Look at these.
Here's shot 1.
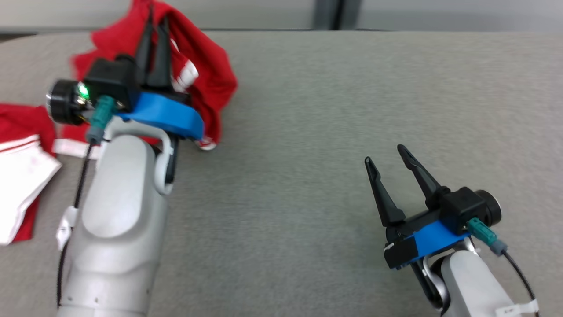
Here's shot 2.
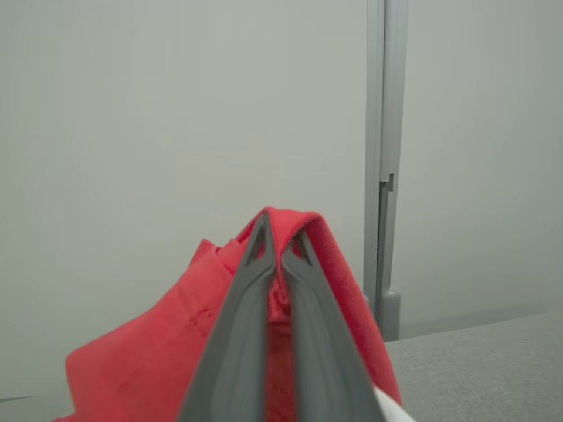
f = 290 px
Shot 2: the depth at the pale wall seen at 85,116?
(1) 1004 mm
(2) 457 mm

(2)

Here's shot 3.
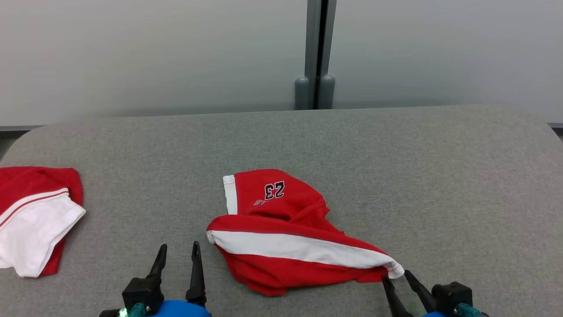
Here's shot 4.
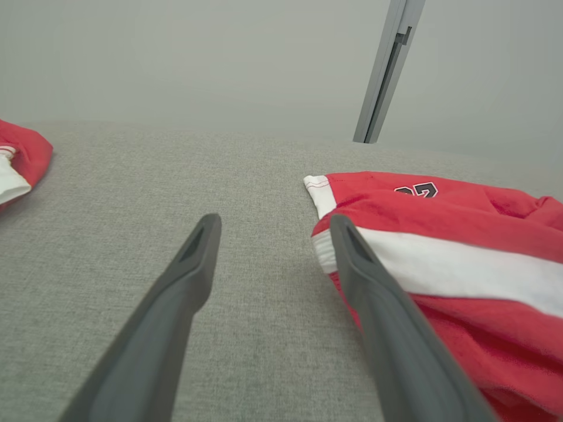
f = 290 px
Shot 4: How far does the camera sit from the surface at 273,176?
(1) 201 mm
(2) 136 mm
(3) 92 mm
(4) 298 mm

(4)

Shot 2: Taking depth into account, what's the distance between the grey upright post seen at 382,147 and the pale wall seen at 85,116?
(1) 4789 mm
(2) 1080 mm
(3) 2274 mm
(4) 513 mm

(4)

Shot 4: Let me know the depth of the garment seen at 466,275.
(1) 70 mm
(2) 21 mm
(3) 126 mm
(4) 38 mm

(3)

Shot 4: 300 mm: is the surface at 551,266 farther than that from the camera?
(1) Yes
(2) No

(2)

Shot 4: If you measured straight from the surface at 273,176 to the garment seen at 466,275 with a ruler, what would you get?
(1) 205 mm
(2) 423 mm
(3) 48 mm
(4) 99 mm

(1)

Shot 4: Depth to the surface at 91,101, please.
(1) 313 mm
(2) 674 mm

(2)

